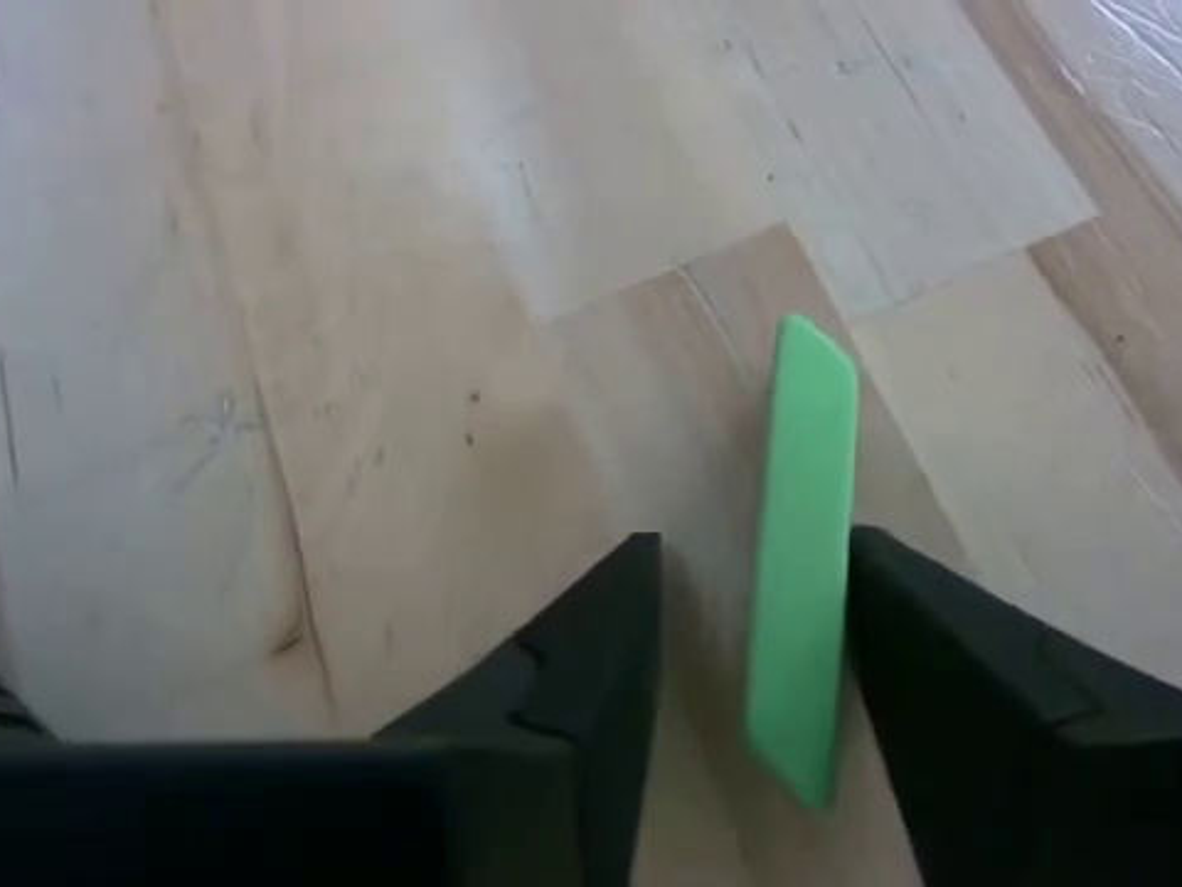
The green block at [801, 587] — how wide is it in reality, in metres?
My estimate is 0.01 m.

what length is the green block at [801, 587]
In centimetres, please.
About 6 cm.

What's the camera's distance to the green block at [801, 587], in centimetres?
Depth: 10 cm.

